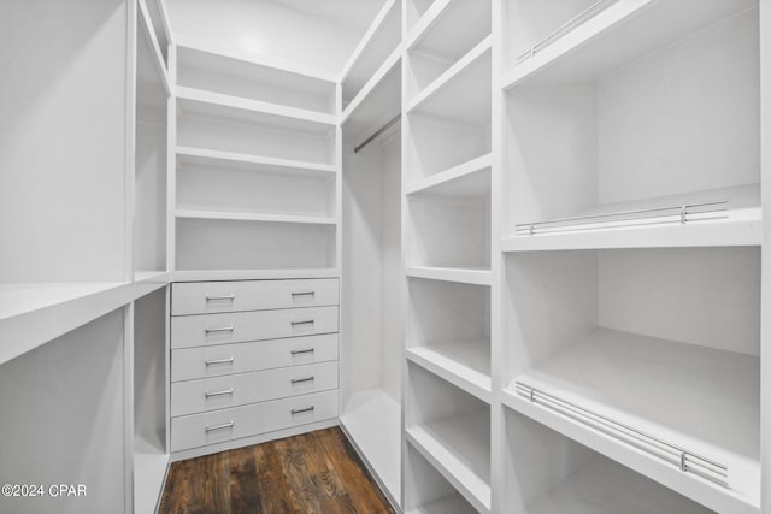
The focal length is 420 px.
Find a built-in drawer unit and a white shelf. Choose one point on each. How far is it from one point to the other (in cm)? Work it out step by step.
Built-in drawer unit: at (252, 360), depth ≈ 201.9 cm
White shelf: at (654, 228), depth ≈ 86.6 cm
Gap in the image plane ≈ 132.5 cm
Depth gap = 201.9 - 86.6 = 115.3 cm
Total distance = sqrt(gap in the image plane^2 + depth gap^2) = sqrt(132.5^2 + 115.3^2) = 175.6 cm
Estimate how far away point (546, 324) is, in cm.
119.4
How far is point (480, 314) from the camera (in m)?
1.717
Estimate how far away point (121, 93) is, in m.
1.173
